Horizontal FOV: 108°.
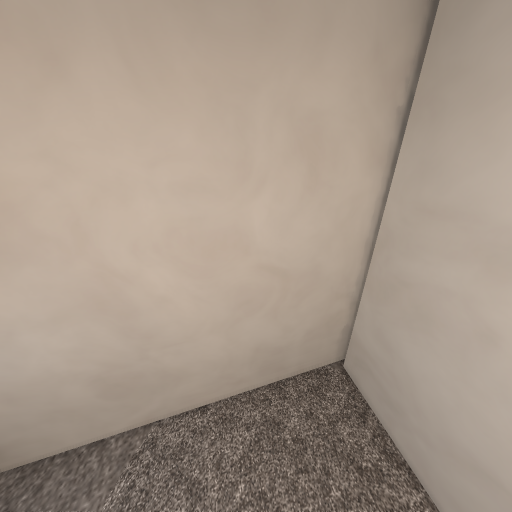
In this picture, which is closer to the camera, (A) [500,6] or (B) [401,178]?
(A) [500,6]

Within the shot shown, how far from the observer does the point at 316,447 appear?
1.153 metres

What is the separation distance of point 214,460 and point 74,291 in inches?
50.28

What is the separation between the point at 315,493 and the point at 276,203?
1.542m

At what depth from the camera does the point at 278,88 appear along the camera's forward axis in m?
0.609

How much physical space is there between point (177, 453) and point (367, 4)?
228.4 cm

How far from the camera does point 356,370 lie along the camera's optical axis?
1.378 metres

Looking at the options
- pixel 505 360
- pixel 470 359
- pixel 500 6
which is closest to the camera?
pixel 500 6

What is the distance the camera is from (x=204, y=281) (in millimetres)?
887

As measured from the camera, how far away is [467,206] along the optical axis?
1.958 feet

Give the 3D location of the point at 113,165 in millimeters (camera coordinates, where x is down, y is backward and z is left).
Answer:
(-292, -597, 459)

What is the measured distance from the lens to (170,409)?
1.314 metres

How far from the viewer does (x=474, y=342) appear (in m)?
0.649

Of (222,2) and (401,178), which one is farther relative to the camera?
(401,178)

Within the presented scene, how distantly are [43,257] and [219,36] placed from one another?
3.034 ft

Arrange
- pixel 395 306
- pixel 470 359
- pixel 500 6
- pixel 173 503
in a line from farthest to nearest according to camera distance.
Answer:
pixel 173 503 → pixel 395 306 → pixel 470 359 → pixel 500 6

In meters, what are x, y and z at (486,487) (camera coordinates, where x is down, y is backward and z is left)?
(0.877, -0.702, -0.874)

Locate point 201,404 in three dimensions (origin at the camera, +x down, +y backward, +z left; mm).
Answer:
(1109, -1383, 407)

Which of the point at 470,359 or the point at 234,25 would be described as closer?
the point at 234,25

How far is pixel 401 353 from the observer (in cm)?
95.7

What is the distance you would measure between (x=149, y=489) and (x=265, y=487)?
0.668 m

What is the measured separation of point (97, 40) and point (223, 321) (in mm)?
1101

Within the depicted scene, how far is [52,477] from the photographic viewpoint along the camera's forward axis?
3.738 ft
